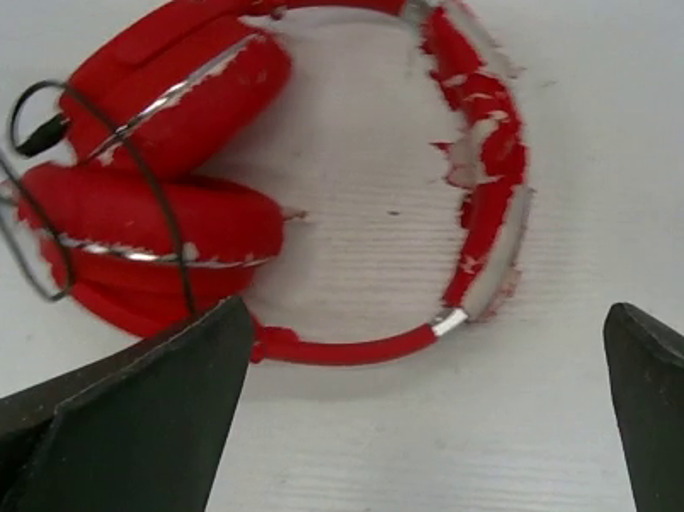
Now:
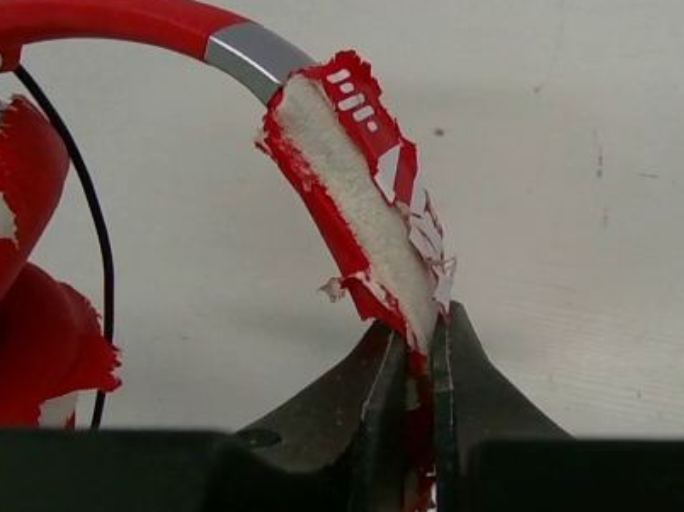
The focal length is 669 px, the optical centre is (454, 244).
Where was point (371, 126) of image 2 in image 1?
moved
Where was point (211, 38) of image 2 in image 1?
moved
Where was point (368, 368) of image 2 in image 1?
on the gripper
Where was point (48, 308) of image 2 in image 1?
moved
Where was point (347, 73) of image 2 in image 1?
moved
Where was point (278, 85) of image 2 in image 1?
moved
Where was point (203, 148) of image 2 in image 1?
out of view
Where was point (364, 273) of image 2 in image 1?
moved
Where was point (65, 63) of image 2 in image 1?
out of view
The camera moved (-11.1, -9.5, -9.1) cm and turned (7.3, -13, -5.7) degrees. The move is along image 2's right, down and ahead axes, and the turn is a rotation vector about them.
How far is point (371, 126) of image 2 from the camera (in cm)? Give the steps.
Same point in image 1: it moved, so can't triangulate
Depth ≈ 11.9 cm
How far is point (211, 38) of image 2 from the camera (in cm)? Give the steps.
Same point in image 1: it moved, so can't triangulate
Depth ≈ 11.6 cm
